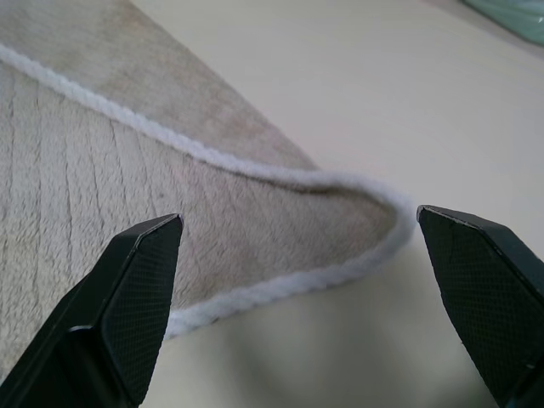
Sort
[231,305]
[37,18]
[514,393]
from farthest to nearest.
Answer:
[37,18]
[231,305]
[514,393]

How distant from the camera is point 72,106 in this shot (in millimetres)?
192

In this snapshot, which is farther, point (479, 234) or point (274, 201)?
point (274, 201)

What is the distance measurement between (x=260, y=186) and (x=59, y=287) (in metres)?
0.10

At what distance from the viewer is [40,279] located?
133 mm

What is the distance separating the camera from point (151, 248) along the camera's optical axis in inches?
3.08

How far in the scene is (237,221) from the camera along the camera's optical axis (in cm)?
16.0

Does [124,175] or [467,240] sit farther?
[124,175]

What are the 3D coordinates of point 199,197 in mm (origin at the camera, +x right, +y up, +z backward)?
(-34, 3, -165)

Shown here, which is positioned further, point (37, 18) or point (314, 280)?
point (37, 18)

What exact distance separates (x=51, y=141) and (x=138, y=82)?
6.6 cm

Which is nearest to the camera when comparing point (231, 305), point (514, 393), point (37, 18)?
point (514, 393)

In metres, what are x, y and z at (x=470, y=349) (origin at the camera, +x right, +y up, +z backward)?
(0.046, -0.034, -0.076)

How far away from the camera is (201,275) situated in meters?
0.14

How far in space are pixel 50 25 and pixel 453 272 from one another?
29.1cm

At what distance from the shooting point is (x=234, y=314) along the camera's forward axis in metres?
0.13

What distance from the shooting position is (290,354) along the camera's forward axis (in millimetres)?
128

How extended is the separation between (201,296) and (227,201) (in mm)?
49

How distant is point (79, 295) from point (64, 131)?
153mm

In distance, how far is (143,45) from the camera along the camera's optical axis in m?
0.24

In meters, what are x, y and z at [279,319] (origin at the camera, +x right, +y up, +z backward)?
(0.005, -0.047, -0.135)

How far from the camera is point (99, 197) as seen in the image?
6.22 inches

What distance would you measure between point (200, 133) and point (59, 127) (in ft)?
0.25
